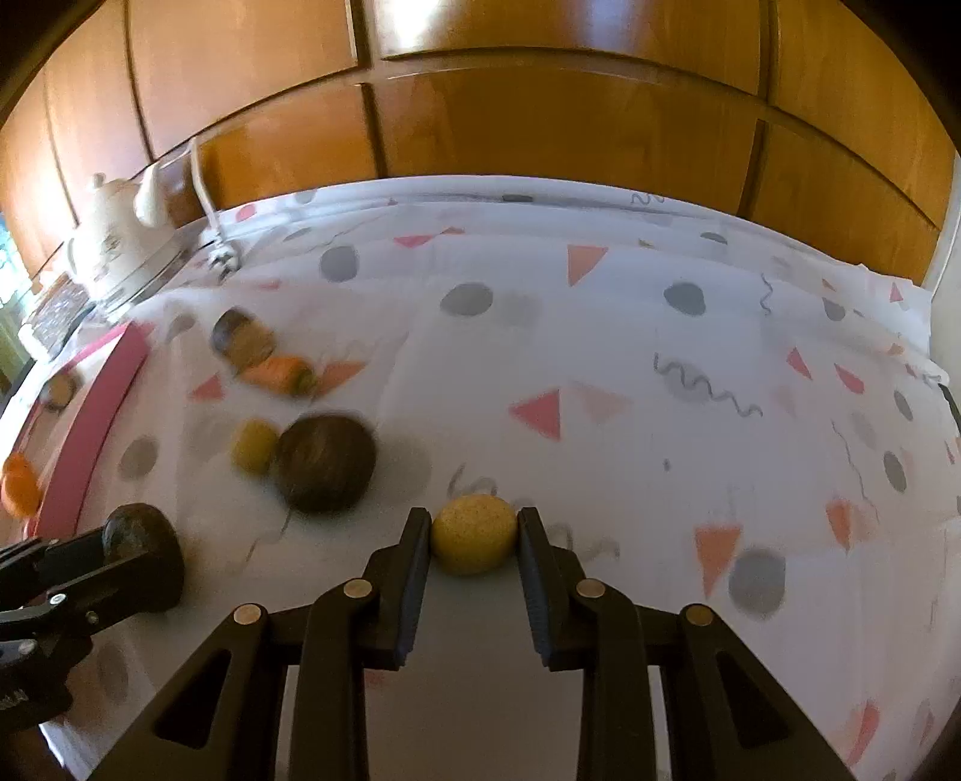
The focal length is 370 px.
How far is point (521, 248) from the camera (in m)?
0.208
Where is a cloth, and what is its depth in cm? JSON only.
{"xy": [715, 408], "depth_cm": 15.4}
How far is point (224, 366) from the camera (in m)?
0.185
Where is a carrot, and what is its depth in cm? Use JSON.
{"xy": [288, 375], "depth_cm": 15.7}
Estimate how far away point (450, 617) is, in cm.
10.7
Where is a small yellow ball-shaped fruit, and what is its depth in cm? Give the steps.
Pixel: (475, 530)
Edges: (473, 494), (473, 574)
Size in the image = 574 − 494 = 80 px
Real size ≈ 2.5 cm
Distance = focal length × real size / size in the image = 370 × 2.5 / 80 = 11.6 cm
